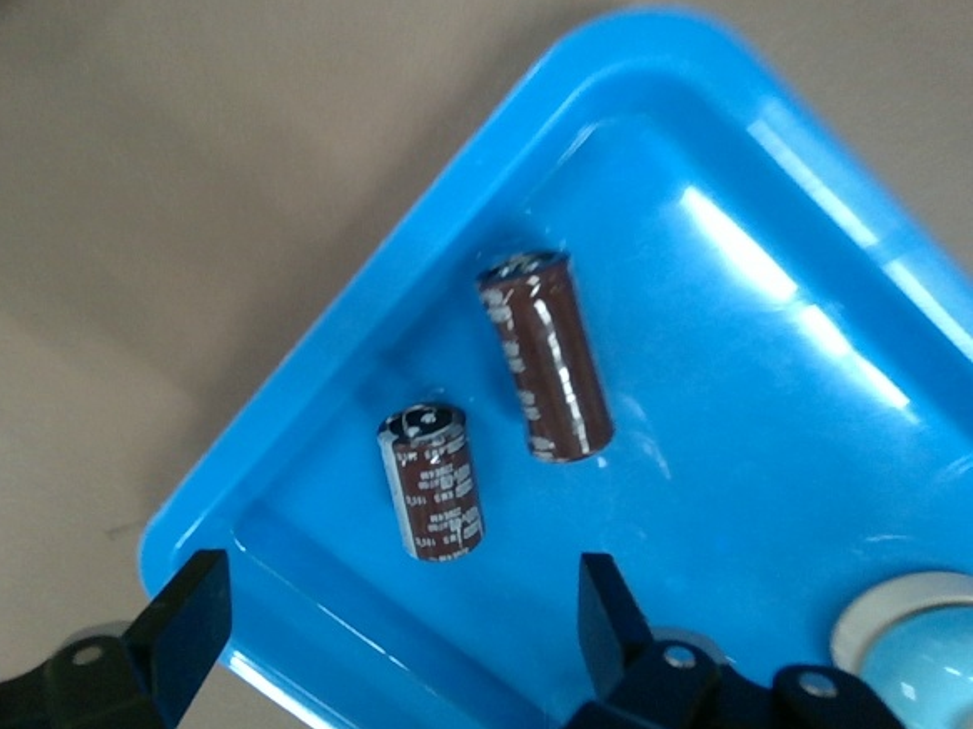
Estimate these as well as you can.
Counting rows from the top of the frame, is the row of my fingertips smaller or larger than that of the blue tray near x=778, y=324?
The row number is larger for the fingertips.
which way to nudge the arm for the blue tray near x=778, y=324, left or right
Right.
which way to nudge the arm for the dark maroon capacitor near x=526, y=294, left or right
Right.
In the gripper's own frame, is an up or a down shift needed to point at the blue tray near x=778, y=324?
Move the gripper up.
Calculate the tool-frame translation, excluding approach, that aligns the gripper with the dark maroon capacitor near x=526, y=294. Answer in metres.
Shift 0.033 m right and 0.075 m up.
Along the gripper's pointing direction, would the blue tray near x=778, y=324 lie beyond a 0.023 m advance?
yes
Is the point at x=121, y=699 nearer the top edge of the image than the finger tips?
No.
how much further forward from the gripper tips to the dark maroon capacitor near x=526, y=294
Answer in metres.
0.021 m or so.
